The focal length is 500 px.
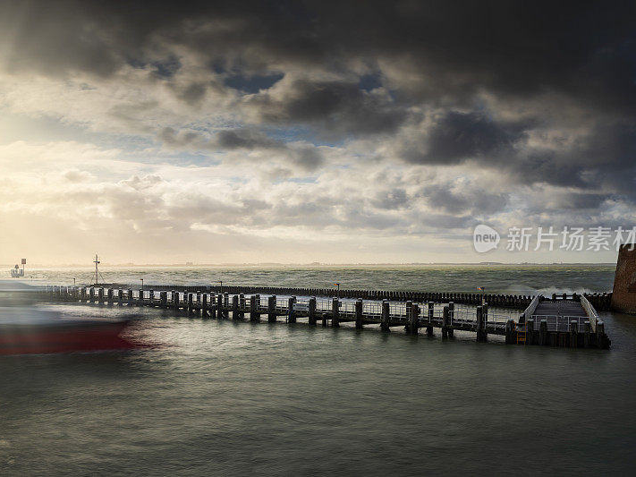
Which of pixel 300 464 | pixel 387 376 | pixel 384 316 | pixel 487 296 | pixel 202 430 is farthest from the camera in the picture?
pixel 487 296

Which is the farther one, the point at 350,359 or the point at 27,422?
the point at 350,359

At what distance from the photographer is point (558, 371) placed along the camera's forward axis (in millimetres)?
24623

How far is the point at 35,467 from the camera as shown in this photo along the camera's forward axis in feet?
42.8

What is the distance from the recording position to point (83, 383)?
73.4 feet

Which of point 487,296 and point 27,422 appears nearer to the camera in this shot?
point 27,422

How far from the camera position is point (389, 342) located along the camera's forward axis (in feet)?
115

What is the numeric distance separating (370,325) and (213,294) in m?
19.9

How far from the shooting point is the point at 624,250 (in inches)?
2148

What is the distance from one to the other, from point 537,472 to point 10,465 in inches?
544

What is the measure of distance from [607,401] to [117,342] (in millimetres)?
29888

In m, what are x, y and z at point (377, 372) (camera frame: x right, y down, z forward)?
(2.97, 6.68, 24.82)

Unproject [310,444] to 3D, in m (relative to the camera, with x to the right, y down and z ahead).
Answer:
(-0.21, 6.12, 14.81)

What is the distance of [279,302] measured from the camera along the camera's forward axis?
69015mm

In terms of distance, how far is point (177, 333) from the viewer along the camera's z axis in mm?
40652

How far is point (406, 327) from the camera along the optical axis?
39.6 meters

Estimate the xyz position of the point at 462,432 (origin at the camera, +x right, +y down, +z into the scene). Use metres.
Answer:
(4.59, 6.17, 15.87)

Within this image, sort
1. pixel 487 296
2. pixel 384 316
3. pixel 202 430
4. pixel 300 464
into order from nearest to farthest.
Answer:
pixel 300 464 < pixel 202 430 < pixel 384 316 < pixel 487 296

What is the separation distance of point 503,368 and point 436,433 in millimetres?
11345

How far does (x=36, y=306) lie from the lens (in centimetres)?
6911

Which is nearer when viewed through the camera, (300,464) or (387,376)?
(300,464)

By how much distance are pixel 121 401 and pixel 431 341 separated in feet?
73.1

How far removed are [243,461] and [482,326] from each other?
24962 millimetres
